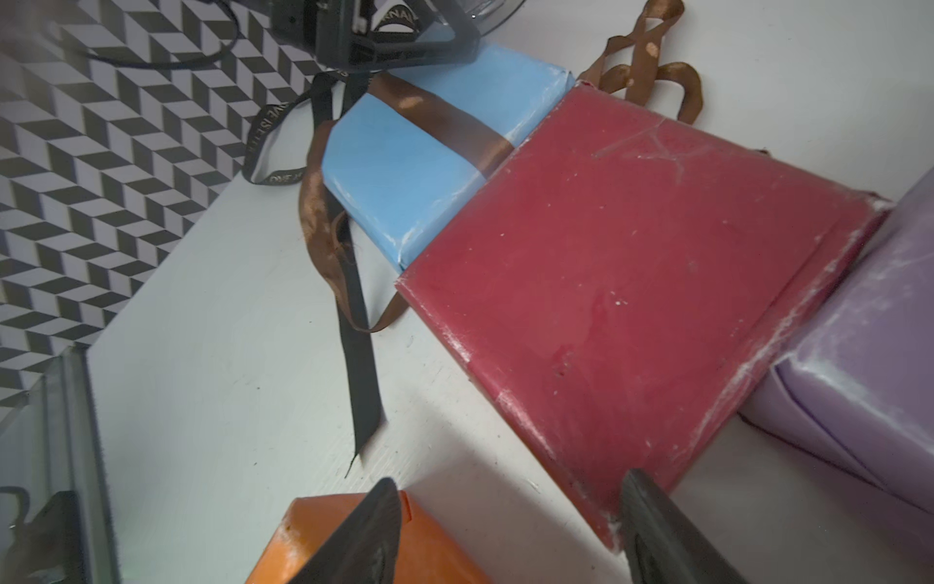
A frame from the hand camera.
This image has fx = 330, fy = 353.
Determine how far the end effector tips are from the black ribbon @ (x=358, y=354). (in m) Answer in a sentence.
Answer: The gap from the gripper tips to the black ribbon @ (x=358, y=354) is around 0.19 m.
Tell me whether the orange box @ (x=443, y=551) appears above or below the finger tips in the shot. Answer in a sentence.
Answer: The orange box @ (x=443, y=551) appears below the finger tips in the shot.
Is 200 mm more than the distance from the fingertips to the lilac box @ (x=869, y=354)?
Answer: yep
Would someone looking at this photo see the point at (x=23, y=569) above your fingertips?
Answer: Nope.
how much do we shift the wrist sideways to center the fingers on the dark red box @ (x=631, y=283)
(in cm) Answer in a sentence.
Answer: Taken left-right from the claw, the dark red box @ (x=631, y=283) is located 5 cm to the right.
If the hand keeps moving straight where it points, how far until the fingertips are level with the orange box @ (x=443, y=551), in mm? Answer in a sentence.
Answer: The orange box @ (x=443, y=551) lies ahead of the gripper tips, along the gripper axis, by 31 mm.
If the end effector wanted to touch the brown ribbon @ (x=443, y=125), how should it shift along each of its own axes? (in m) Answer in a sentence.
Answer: Using the gripper's own axes, the move from the fingertips to the brown ribbon @ (x=443, y=125) is 0.03 m to the left, 0.09 m up and 0.15 m forward.
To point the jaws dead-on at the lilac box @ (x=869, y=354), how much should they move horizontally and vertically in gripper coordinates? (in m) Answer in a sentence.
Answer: The sideways and vertical offset from the gripper's axis to the lilac box @ (x=869, y=354) is 0.10 m to the right and 0.04 m up.
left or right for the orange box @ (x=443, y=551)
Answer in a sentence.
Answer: Horizontally, the orange box @ (x=443, y=551) is offset from the gripper to the left.
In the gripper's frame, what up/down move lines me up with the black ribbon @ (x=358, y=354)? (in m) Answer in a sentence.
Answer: For the arm to point straight at the black ribbon @ (x=358, y=354), its up/down shift in the gripper's own frame is 0.06 m down.
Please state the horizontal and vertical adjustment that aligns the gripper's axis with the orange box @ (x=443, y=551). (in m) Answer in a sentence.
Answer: The sideways and vertical offset from the gripper's axis to the orange box @ (x=443, y=551) is 0.03 m to the left and 0.09 m down.
